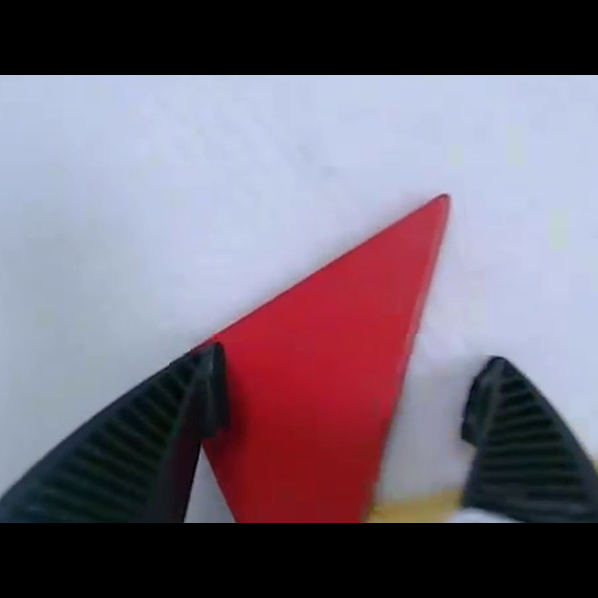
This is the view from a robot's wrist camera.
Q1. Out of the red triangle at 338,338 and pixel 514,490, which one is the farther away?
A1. The red triangle at 338,338.

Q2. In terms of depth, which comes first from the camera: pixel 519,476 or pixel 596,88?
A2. Pixel 519,476.

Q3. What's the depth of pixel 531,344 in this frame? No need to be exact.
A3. 0.13 metres.

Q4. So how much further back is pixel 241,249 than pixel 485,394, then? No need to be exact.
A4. 0.03 metres.

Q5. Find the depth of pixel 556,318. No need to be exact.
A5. 0.12 metres.

